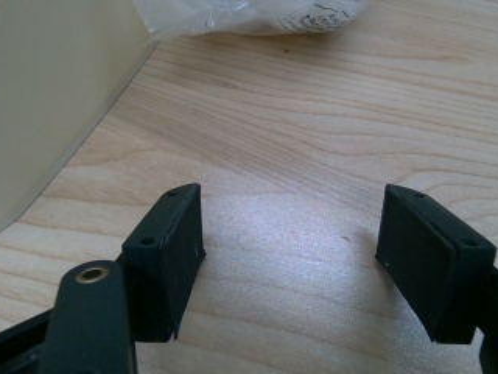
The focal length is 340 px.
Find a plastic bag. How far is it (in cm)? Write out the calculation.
Position in the image: (252, 16)
Endpoints: (142, 20), (354, 20)
Size in the image = 354 - 142 = 212 px
Physical size ~ 7.9 cm
Depth = focal length * physical size / size in the image = 340 * 7.9 / 212 = 12.7 cm
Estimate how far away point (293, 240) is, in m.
0.109
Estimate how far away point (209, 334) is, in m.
0.095
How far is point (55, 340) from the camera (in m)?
0.049
